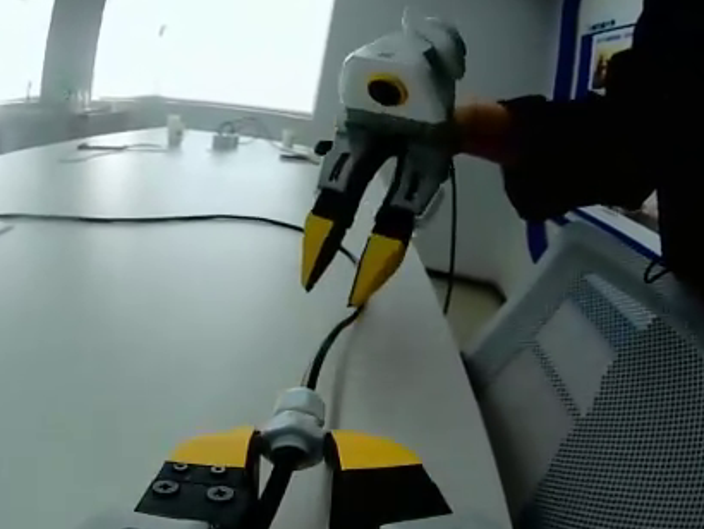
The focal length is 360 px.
Query: Say which is more distant from the camera: the gland at (289, 425) or pixel (105, 110).
a. pixel (105, 110) b. the gland at (289, 425)
Result: a
Query: What depth does the camera see pixel (301, 423) at?
a. 6.9 centimetres b. 11.0 centimetres c. 17.7 centimetres d. 4.3 centimetres
Result: b
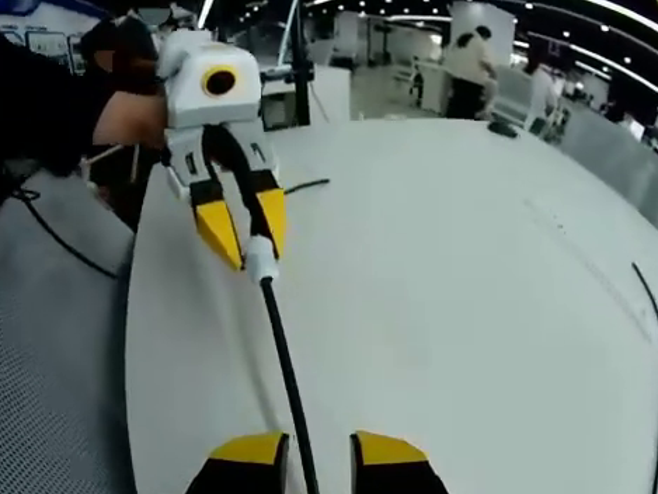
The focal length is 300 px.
Query: Say which is more distant from the camera: pixel (438, 358) or pixel (483, 470).
a. pixel (483, 470) b. pixel (438, 358)
Result: b
Query: What depth does the camera see pixel (157, 456) at?
a. 14.5 centimetres b. 22.1 centimetres c. 33.8 centimetres d. 9.5 centimetres
Result: a
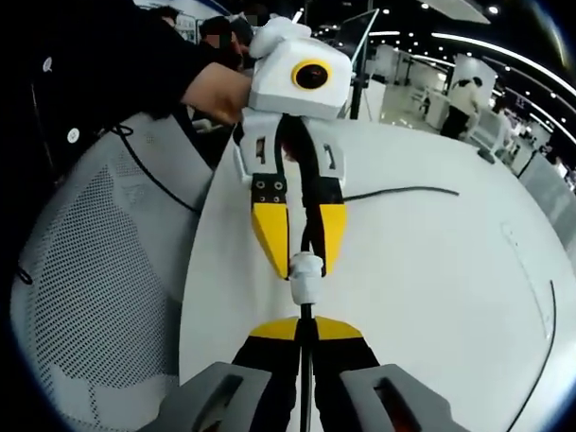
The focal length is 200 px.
Query: Say which is more distant from the camera: pixel (232, 200) or pixel (219, 260).
a. pixel (219, 260) b. pixel (232, 200)
Result: b
Query: What depth does the camera see pixel (267, 96) at?
a. 8.4 centimetres b. 21.4 centimetres c. 13.4 centimetres
Result: c
